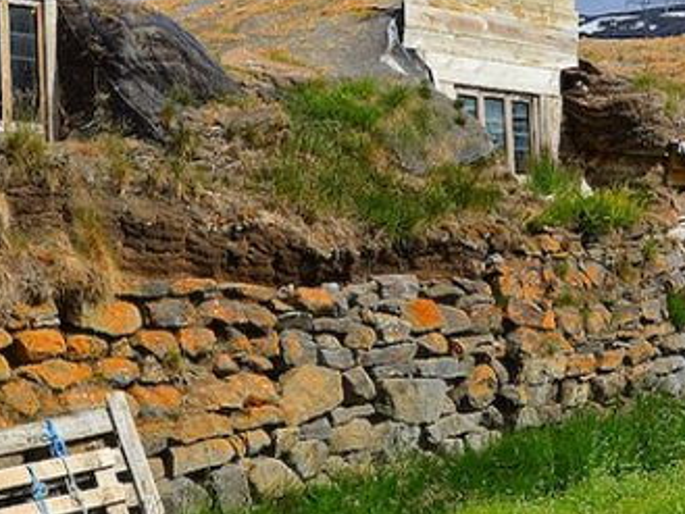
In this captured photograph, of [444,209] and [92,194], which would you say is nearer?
[92,194]

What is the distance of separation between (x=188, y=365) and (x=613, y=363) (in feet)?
16.4

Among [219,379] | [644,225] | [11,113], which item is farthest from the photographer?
[644,225]

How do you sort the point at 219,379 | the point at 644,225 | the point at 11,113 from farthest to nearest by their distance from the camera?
the point at 644,225
the point at 11,113
the point at 219,379

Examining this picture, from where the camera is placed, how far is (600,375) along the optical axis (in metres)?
12.3

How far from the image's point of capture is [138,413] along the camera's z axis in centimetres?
841

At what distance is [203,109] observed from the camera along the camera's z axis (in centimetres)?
1119

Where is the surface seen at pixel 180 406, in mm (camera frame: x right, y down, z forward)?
(-1005, 928, 8612)

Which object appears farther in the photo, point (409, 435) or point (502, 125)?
point (502, 125)

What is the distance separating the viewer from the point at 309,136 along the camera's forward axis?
11.1 m

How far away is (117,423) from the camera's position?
26.4 ft

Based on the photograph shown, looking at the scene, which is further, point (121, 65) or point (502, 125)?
point (502, 125)

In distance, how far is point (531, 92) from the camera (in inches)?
610

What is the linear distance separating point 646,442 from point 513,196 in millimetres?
2633

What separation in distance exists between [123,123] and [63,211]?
2.18m

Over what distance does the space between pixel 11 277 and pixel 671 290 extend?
7.43 metres

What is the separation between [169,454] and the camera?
333 inches

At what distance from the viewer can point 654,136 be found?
15489mm

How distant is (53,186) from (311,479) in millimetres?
2602

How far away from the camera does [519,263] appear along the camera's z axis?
11.7m

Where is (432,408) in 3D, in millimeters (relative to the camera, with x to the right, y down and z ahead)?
(676, 1146, 10495)

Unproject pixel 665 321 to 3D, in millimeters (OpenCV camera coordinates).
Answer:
(3067, 613, 13220)

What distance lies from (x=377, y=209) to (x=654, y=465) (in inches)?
114
